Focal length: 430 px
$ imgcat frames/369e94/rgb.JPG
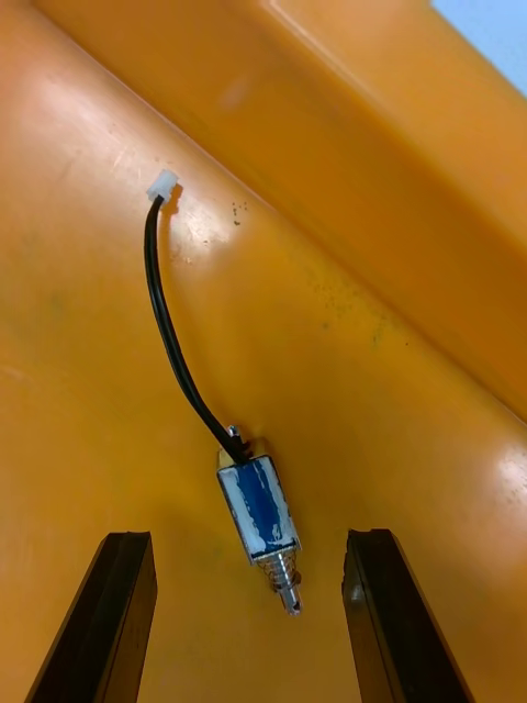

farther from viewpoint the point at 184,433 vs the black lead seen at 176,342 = the point at 184,433
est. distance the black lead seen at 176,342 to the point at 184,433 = 3.4cm
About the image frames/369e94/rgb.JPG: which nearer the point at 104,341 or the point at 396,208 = the point at 396,208
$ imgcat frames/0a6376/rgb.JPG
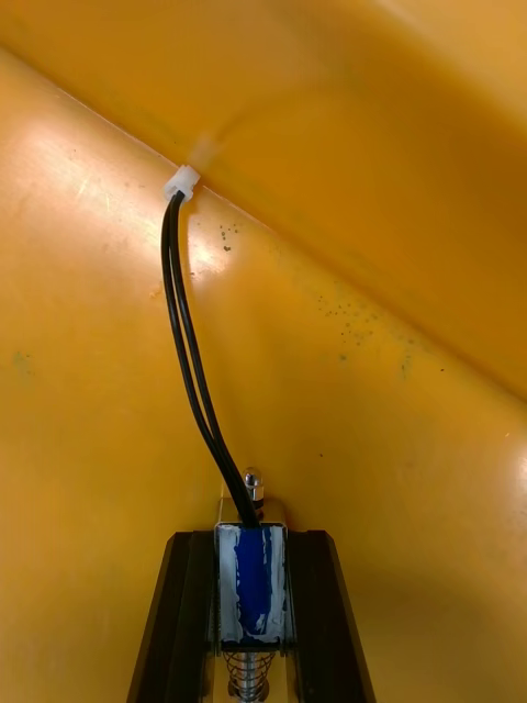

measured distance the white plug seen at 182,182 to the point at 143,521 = 8.1cm
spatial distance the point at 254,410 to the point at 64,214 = 6.5cm
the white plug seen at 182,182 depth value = 10.2cm
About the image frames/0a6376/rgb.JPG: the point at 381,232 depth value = 7.5cm
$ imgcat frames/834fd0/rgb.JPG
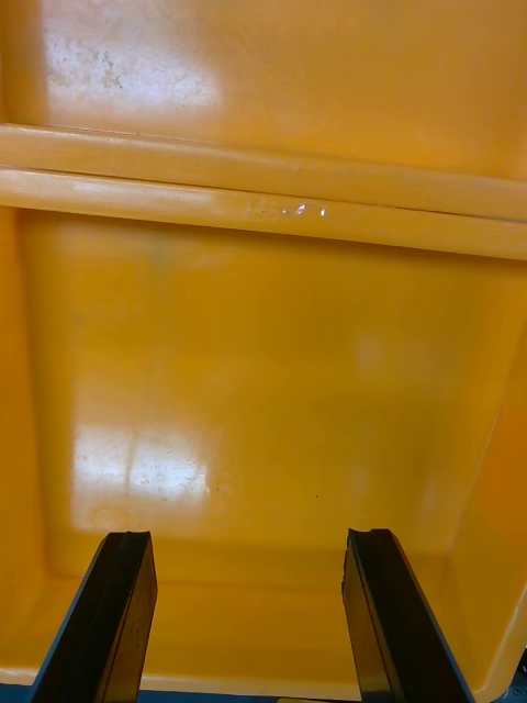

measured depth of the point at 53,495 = 29.9cm
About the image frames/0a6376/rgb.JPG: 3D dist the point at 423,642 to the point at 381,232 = 10.3cm
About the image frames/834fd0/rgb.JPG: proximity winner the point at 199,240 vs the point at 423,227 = the point at 423,227
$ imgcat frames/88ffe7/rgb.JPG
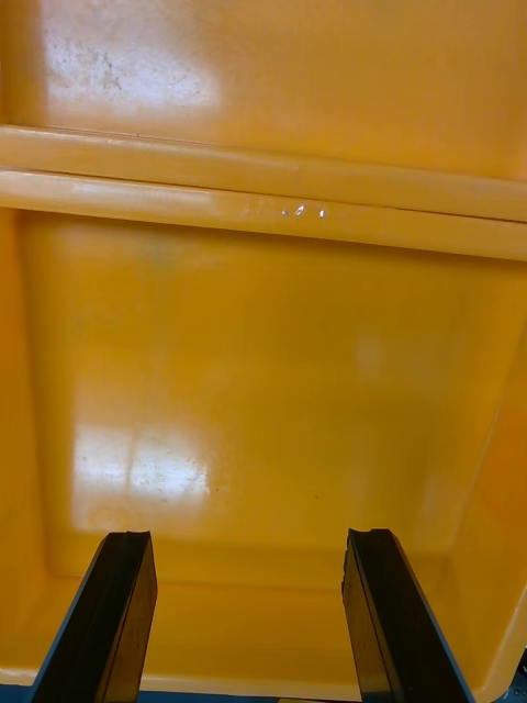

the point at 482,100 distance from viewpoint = 22.0cm
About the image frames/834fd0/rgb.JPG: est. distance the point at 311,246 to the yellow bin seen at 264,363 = 7.5cm
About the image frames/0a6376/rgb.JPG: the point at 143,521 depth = 10.3cm
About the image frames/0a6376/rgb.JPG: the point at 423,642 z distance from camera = 10.8cm
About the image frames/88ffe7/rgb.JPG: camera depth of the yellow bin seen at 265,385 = 27.2cm
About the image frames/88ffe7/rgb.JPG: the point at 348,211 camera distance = 17.5cm
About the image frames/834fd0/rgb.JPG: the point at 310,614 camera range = 32.1cm
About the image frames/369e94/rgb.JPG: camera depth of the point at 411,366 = 13.0cm
